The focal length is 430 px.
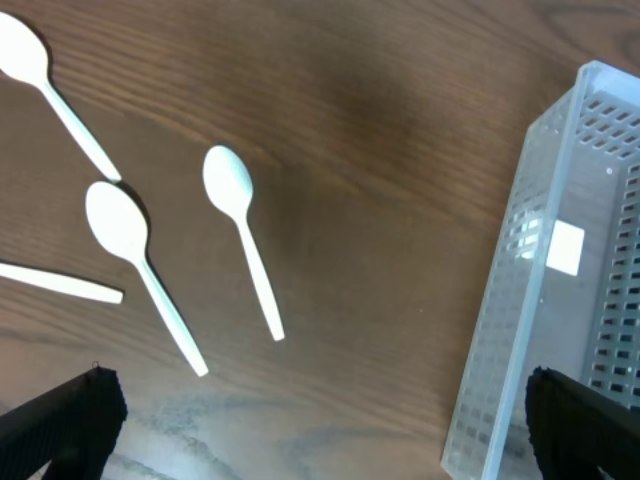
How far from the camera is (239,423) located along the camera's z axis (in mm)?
330

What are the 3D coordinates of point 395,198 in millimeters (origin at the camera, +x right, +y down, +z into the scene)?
(66, -37, 380)

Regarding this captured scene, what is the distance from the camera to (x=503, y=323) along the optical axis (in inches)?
12.40

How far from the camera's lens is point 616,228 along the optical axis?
0.39 metres

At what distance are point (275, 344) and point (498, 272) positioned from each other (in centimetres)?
19.3

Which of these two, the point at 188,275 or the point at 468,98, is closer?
the point at 188,275

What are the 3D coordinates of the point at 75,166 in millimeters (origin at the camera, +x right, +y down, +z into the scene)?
(-197, -60, 347)

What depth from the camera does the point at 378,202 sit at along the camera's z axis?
0.38 meters

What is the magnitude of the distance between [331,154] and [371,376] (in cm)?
19.0

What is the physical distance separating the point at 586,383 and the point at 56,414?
0.41 meters

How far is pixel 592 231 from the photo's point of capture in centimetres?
39.9

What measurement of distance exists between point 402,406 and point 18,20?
44.7cm

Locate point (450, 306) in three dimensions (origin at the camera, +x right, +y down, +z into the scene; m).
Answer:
(0.111, 0.056, 0.370)

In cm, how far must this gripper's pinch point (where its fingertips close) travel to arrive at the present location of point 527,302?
23.7

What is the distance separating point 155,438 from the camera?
1.048 feet

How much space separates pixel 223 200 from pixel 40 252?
0.475 feet

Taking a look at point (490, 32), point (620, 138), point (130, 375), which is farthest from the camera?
point (490, 32)

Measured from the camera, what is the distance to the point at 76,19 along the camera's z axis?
1.211 feet

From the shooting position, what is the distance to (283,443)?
33.1cm

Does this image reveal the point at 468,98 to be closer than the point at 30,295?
No

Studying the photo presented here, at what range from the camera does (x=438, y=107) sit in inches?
15.87

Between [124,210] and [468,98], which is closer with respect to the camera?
[124,210]

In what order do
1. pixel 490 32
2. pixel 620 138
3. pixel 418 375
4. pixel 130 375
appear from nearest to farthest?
pixel 130 375 < pixel 418 375 < pixel 620 138 < pixel 490 32

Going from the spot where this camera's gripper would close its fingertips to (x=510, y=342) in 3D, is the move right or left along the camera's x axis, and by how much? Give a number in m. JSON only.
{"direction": "right", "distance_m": 0.127}

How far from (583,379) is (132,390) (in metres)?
0.37

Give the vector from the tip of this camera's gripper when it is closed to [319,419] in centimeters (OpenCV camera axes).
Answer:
(0.1, 10.7, 24.3)

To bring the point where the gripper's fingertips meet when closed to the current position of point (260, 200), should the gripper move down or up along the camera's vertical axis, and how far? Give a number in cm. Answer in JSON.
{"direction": "up", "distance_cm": 6.7}
